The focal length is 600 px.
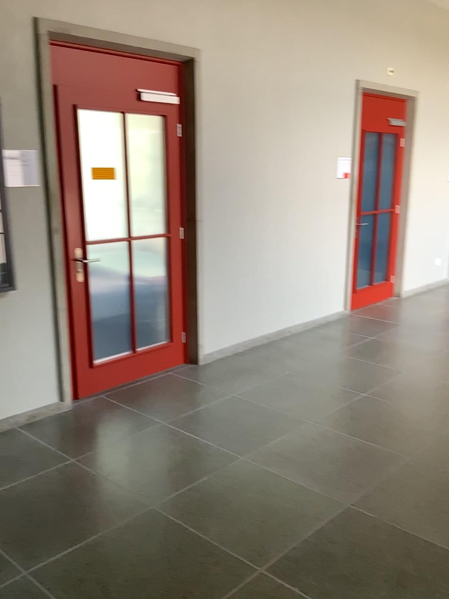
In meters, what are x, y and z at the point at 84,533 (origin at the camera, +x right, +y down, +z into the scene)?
(-0.63, 1.05, 2.69)

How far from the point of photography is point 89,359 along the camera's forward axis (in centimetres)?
429

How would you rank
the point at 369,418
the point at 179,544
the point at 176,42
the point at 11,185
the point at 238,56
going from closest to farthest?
the point at 179,544 → the point at 11,185 → the point at 369,418 → the point at 176,42 → the point at 238,56

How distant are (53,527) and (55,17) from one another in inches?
114

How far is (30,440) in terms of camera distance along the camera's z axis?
3585 millimetres

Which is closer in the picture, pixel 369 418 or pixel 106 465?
pixel 106 465

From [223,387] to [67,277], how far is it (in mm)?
1421

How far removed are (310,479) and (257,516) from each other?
458 millimetres

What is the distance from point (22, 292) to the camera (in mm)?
3752

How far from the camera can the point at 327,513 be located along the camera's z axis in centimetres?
286

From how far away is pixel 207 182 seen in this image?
482 centimetres

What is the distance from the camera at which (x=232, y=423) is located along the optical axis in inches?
152

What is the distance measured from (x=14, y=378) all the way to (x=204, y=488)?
1.50 meters

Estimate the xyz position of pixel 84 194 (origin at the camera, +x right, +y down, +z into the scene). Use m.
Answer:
(-0.95, -0.71, 4.05)

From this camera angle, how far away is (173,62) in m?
4.40

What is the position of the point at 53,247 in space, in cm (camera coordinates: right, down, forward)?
(-110, -34, 385)

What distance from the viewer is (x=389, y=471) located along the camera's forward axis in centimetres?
325

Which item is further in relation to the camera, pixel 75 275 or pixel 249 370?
pixel 249 370

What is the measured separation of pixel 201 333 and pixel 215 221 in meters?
0.94

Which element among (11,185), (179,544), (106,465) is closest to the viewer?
(179,544)

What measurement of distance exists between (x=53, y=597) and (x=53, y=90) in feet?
9.38

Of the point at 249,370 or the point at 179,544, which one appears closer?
the point at 179,544

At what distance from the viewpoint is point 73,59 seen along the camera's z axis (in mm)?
3814
